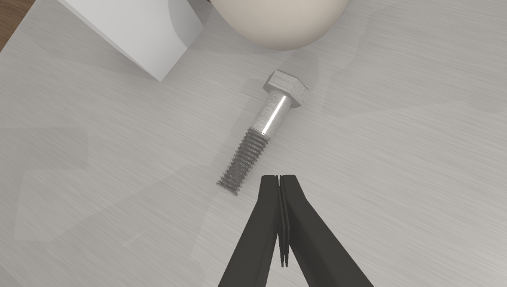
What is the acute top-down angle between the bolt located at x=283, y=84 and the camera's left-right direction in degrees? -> 59 degrees
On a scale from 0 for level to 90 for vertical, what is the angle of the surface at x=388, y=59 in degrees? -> 0 degrees
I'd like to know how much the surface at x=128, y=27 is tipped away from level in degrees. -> 90 degrees
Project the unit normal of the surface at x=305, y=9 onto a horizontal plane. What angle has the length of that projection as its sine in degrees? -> 87 degrees
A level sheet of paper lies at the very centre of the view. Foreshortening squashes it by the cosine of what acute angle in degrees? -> 21 degrees
